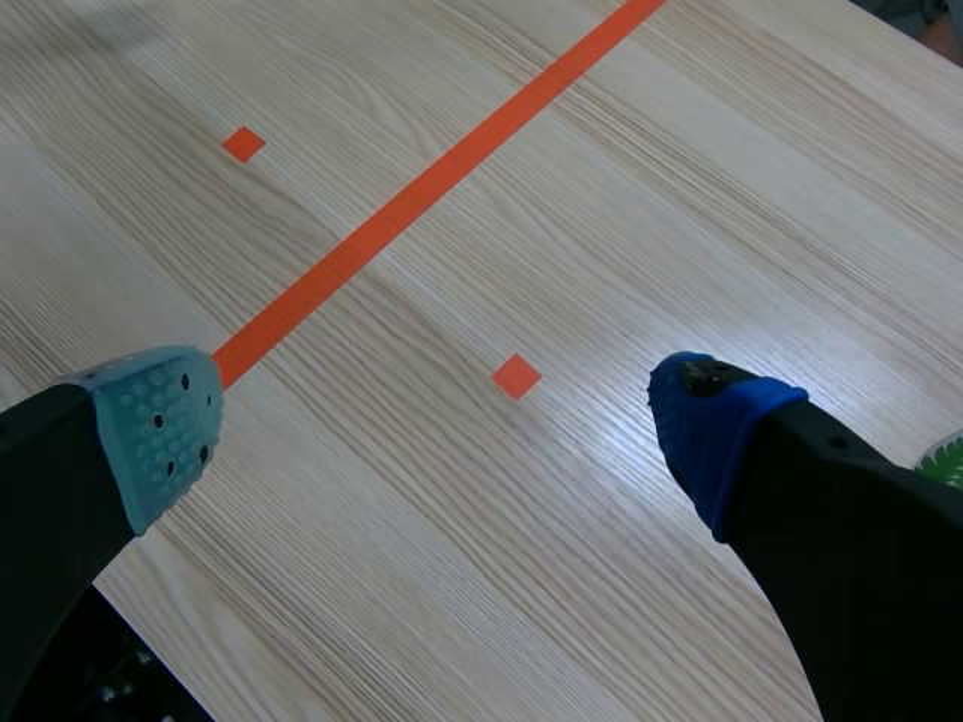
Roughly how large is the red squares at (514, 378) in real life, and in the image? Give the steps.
Real span ≈ 2.0 cm
Endpoints: (502, 390), (529, 364)
Span in pixels = √((529 - 502)² + (390 - 364)²) = 37 px
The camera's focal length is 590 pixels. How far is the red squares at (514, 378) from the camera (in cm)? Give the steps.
Depth = focal length × real span / span in pixels = 590 × 2.0 / 37 = 31.9 cm
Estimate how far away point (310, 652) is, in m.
0.264
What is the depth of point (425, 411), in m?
0.306
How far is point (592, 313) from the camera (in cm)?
33.1
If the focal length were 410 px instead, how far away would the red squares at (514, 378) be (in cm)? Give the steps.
Depth = focal length × real span / span in pixels = 410 × 2.0 / 37 = 22.2 cm
